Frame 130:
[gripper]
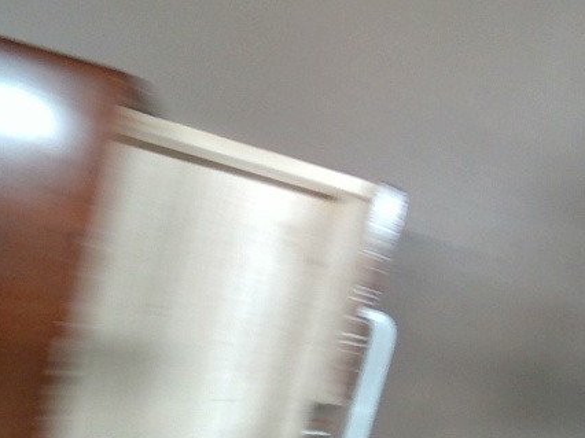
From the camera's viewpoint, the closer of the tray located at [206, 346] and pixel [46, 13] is the tray located at [206, 346].
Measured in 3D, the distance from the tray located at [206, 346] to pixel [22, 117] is 19.3 cm.
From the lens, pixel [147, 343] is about 37.7 cm away.
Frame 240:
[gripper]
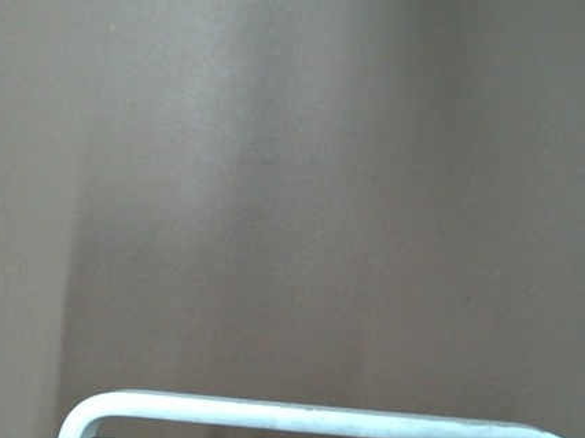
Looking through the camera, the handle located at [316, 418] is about 14.8 cm away.
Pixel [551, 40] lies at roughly 31.8 cm from the camera.
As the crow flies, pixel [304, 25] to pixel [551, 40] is 14.6 cm.
